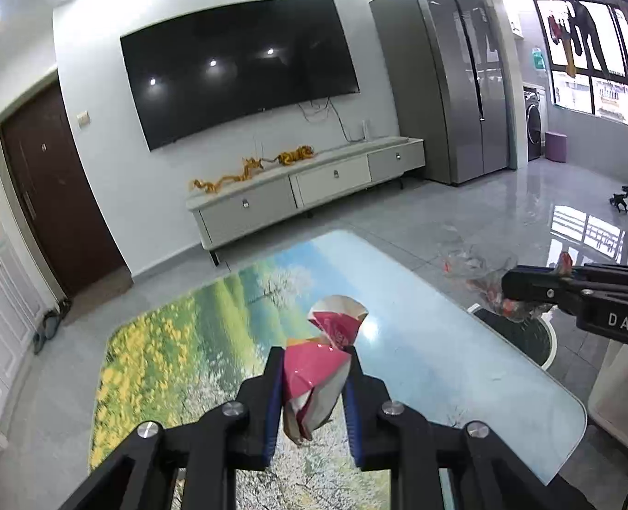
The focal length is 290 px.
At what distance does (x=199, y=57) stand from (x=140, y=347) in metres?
1.776

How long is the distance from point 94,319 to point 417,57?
10.021 feet

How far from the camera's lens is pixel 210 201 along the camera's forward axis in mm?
1561

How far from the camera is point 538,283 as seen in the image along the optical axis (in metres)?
0.131

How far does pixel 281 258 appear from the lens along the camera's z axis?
0.585m

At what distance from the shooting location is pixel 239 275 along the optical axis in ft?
1.874

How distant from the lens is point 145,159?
153.7 cm

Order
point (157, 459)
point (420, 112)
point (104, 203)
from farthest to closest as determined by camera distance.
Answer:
1. point (420, 112)
2. point (104, 203)
3. point (157, 459)

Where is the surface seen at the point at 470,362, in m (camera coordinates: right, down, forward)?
(0.182, 0.120, 0.276)

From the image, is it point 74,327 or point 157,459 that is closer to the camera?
point 157,459

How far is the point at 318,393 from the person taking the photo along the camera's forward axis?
91 mm

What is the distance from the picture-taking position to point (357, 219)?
72.28 inches

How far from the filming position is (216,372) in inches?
13.96

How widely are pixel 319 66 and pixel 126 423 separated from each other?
7.220ft

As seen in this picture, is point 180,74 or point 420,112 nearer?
point 180,74

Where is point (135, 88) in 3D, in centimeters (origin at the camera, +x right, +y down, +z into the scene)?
(-108.6, -106.2, 127.6)

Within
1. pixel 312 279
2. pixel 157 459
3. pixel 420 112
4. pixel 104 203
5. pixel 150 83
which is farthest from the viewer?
pixel 420 112

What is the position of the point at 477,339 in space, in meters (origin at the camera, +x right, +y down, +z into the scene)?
(0.203, 0.101, 0.300)

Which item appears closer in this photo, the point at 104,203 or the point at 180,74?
the point at 180,74

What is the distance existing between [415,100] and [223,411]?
2455 millimetres

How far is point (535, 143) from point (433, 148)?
1785 millimetres

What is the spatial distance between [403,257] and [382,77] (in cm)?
170.3

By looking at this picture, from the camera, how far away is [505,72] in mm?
1802
